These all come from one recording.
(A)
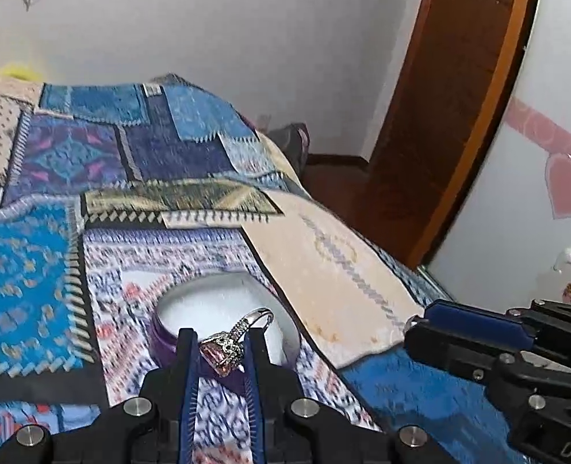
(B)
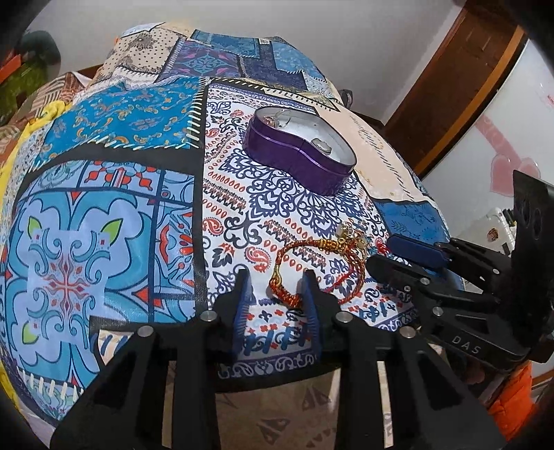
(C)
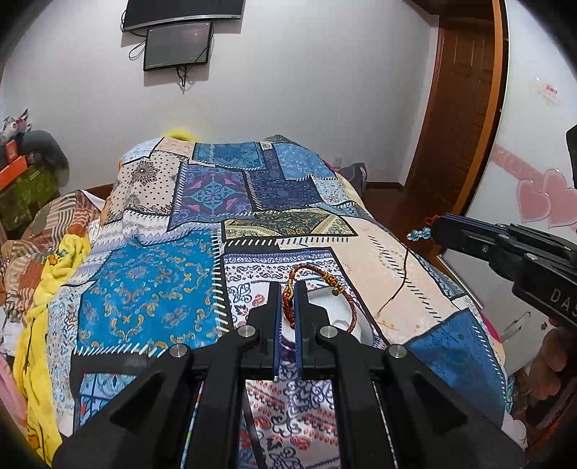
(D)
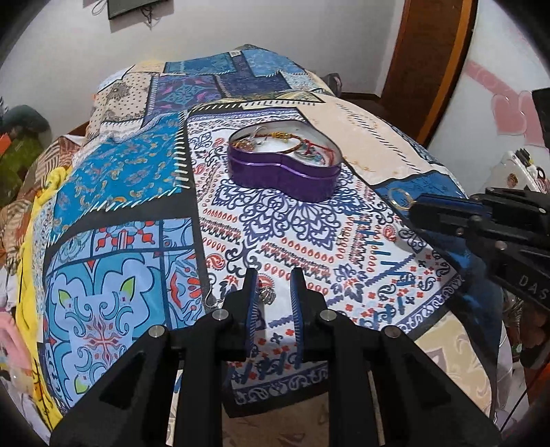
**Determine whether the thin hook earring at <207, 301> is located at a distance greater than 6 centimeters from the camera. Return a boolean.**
true

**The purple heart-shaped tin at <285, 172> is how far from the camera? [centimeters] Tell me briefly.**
17 centimeters from the camera.

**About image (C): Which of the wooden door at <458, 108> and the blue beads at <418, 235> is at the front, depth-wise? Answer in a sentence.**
Pretty sure it's the blue beads.

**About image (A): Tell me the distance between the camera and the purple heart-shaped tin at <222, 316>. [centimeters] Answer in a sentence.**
It's about 24 centimeters away.

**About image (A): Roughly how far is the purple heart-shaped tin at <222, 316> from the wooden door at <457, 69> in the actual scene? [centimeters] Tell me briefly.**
201 centimeters or so.

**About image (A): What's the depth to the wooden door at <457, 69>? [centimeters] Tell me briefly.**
Approximately 167 centimeters.

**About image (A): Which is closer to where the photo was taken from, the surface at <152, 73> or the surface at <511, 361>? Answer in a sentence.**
It's the surface at <511, 361>.

